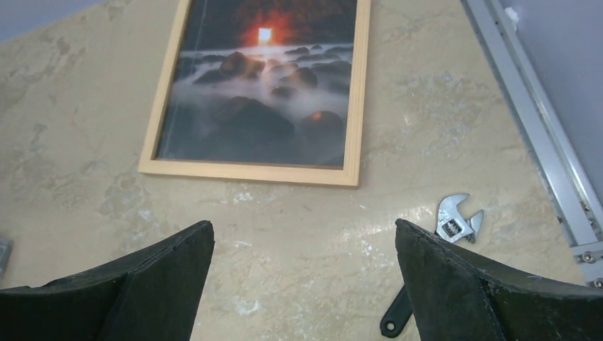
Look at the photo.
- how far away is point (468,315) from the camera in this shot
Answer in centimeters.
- 8.1 cm
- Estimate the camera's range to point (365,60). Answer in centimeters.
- 44.4 cm
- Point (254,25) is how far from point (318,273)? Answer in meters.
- 0.398 m
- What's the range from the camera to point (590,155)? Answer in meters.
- 0.372 m
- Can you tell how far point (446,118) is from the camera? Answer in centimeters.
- 40.5 cm
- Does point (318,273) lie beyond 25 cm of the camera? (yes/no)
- yes
